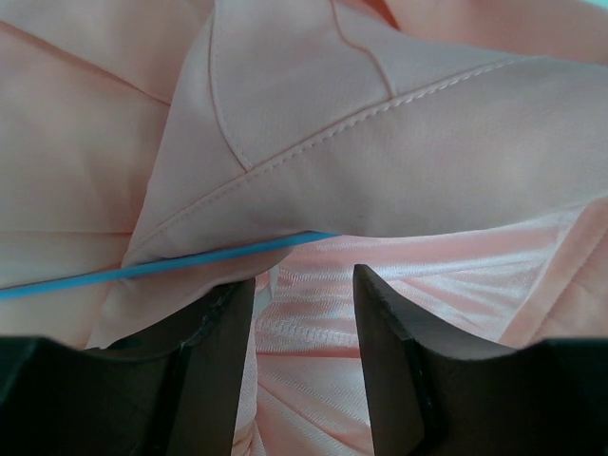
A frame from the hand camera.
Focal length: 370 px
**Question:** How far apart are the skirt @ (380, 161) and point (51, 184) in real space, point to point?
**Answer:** 10.1 cm

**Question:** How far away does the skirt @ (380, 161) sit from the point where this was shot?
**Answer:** 9.2 cm

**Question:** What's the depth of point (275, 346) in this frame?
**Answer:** 16.9 cm

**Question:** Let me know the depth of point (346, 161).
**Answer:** 9.3 cm

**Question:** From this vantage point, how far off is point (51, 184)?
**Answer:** 11.5 cm

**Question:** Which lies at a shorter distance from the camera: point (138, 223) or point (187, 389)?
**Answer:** point (187, 389)

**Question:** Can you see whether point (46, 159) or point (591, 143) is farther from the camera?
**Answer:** point (46, 159)

